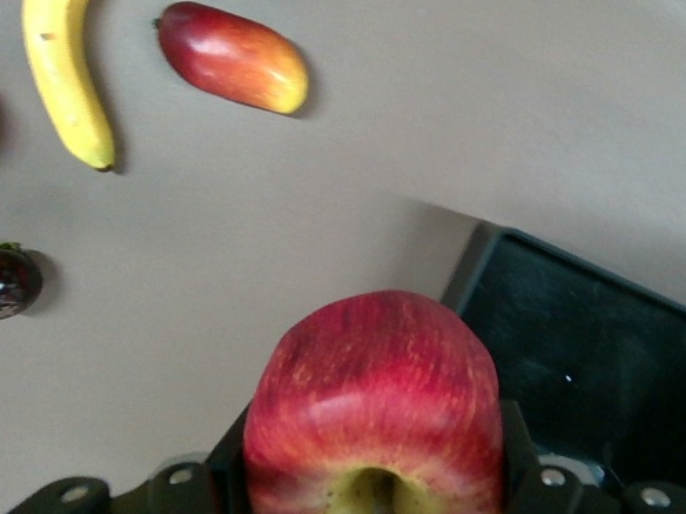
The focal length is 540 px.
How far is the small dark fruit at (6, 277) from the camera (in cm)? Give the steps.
Actual size ~ 6.2 cm
Edges: (6, 244), (6, 317)
Size in the image = 317 - 244 = 73 px
Depth = focal length * actual size / size in the image = 540 * 6.2 / 73 = 45.9 cm
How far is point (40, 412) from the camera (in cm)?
50.2
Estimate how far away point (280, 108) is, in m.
0.432
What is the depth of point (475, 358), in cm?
14.2
